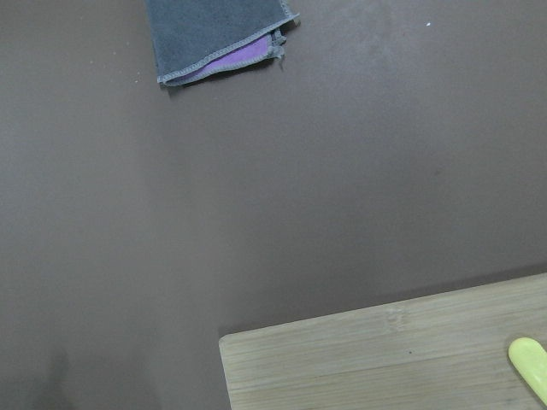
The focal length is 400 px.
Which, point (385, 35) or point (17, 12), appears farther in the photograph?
point (17, 12)

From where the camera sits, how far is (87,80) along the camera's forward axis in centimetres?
40.0

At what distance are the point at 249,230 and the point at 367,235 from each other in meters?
0.101

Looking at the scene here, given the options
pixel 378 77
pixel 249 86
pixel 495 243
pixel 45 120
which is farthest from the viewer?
pixel 45 120

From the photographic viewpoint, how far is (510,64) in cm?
30.8

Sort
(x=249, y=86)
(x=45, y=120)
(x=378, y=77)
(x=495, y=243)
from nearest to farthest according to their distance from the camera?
1. (x=495, y=243)
2. (x=378, y=77)
3. (x=249, y=86)
4. (x=45, y=120)

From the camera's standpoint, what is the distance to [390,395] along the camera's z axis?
0.292 meters

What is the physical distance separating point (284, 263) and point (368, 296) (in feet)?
0.243

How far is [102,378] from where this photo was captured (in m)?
0.367

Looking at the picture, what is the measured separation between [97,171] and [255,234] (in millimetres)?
173

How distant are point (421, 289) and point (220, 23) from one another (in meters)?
0.288

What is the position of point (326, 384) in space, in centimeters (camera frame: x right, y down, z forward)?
(4.0, 13.9, 30.4)

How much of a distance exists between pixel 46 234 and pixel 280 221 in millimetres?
240

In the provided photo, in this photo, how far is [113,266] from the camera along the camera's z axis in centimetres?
37.5

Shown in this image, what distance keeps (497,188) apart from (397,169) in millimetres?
75

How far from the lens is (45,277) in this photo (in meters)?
0.391

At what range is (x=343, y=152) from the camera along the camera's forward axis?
33.3 cm

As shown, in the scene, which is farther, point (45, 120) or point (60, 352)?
point (45, 120)

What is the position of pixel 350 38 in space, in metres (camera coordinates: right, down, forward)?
(0.066, -0.142, 0.340)

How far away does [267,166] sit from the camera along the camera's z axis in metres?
0.347

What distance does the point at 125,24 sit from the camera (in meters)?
0.395

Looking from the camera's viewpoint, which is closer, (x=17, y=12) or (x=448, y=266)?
(x=448, y=266)

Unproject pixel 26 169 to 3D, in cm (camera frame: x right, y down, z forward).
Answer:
(-25.7, -3.5, 40.8)
